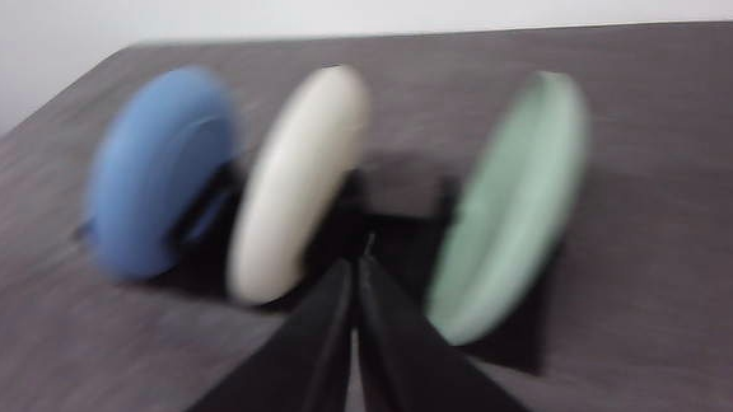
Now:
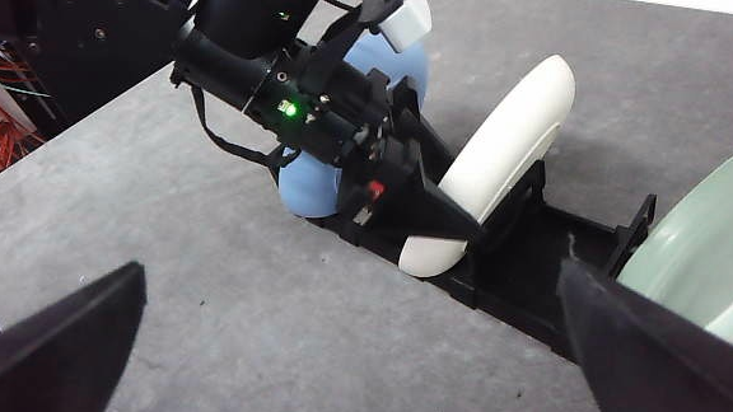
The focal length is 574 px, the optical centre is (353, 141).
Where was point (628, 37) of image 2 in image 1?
[414, 61]
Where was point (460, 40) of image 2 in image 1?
[271, 88]
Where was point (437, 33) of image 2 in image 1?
[249, 86]
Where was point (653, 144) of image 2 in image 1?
[449, 142]
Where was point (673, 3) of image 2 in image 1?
[445, 28]
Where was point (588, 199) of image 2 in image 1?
[405, 200]
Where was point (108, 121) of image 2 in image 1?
out of view
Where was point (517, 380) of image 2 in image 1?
hidden
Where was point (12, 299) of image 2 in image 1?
out of view
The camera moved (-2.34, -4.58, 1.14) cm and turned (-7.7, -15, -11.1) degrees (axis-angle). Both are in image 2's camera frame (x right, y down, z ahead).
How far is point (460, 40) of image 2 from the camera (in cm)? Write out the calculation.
In image 1: (271, 88)
Lens distortion: small
Corrected for the turn = (271, 88) rotated by (7.7, 15, 11.1) degrees = (441, 8)
Shift in y = 8 - 40 = -32 px
Pixels from centre = 8 - 141 = -133 px
Depth = (focal length * move down - pixels from centre * move ahead) / shift = (574 * (-4.58) - (-133) * 1.14) / (-32) = (-2628.92 - (-151.62)) / (-32) = -2477.3 / (-32) = 77.4 cm
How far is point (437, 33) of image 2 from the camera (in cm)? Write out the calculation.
In image 1: (249, 86)
Lens distortion: small
Corrected for the turn = (249, 86) rotated by (7.7, 15, 11.1) degrees = (419, 3)
Shift in y = 3 - 33 = -30 px
Pixels from centre = 3 - 141 = -138 px
Depth = (focal length * move down - pixels from centre * move ahead) / shift = (574 * (-4.58) - (-138) * 1.14) / (-30) = (-2628.92 - (-157.32)) / (-30) = -2471.6 / (-30) = 82.4 cm
